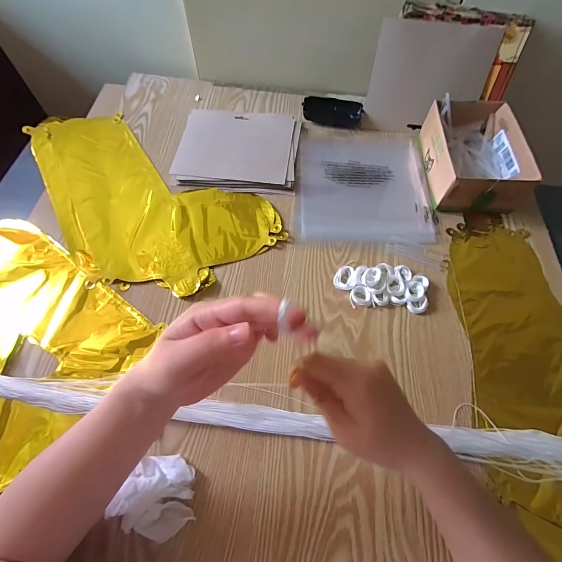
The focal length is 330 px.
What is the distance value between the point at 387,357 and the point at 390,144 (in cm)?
40.7

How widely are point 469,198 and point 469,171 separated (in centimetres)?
7.8

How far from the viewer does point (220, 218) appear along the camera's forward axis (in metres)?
0.510

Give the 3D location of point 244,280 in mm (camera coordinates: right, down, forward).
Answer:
(-52, -1, 458)

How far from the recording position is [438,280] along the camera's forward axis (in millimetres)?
463

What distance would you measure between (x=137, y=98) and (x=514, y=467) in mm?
839

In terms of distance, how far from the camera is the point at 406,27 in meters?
0.527

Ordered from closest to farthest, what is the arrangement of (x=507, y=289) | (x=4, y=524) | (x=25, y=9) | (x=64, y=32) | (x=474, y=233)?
(x=4, y=524), (x=507, y=289), (x=474, y=233), (x=25, y=9), (x=64, y=32)

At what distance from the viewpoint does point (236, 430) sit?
0.365 metres

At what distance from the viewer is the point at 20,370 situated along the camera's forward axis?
397 mm

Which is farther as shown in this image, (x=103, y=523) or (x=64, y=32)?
(x=64, y=32)

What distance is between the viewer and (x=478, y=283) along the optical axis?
460mm

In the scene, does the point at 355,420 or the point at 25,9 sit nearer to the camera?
the point at 355,420

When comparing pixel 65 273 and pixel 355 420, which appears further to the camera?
pixel 65 273

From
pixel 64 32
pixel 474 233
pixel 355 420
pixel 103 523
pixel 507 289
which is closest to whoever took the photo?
pixel 355 420

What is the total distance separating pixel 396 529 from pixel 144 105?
77.6 cm

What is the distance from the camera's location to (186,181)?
21.43 inches

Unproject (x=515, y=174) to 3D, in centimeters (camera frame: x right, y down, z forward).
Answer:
(36.7, -16.7, 50.9)

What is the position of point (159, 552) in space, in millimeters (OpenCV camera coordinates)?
(-117, 262, 315)

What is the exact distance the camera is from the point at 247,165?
1.863ft

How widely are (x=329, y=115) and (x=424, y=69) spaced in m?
0.174

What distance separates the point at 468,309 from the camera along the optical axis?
0.442 m

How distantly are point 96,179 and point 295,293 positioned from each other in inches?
15.28
